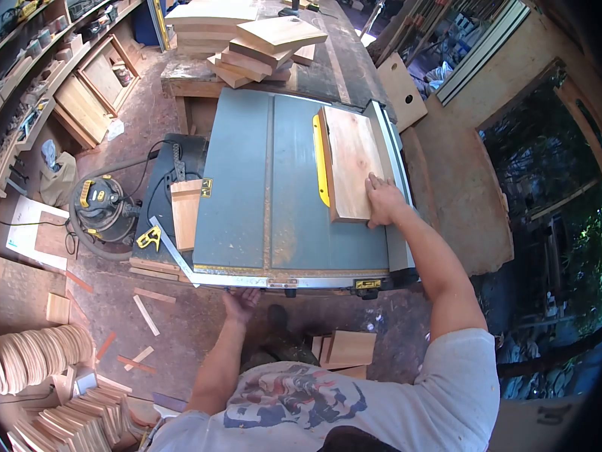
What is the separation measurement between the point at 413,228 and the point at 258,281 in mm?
354

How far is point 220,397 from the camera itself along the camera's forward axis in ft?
1.16

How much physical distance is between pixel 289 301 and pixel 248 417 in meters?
1.13

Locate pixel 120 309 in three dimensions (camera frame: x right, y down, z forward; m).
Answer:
(-1.039, 0.500, 0.981)

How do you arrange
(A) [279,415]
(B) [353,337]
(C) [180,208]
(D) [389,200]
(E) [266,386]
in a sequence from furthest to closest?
(B) [353,337]
(C) [180,208]
(D) [389,200]
(E) [266,386]
(A) [279,415]

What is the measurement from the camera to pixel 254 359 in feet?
1.95

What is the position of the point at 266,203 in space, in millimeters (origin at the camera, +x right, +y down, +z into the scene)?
(-85, -54, 561)

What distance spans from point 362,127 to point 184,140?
0.73 meters

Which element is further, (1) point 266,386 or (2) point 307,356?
(2) point 307,356

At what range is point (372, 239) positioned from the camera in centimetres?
60.9

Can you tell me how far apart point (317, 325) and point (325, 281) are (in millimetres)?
886

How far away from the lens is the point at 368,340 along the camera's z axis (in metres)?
1.08

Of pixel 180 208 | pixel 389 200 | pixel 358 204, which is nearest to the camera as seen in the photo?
pixel 389 200

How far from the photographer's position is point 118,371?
2.848 ft

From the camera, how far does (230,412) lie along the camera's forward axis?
0.717 feet

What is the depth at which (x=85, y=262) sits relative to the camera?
94.1 cm

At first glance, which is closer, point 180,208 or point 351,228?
point 351,228

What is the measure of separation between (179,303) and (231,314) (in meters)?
0.82

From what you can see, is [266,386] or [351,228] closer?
[266,386]

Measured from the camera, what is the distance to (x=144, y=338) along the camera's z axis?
995 millimetres

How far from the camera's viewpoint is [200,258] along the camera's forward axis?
0.46 metres

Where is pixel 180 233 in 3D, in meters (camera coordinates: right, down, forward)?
(-0.396, 0.025, 0.691)

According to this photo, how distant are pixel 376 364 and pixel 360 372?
47.8cm
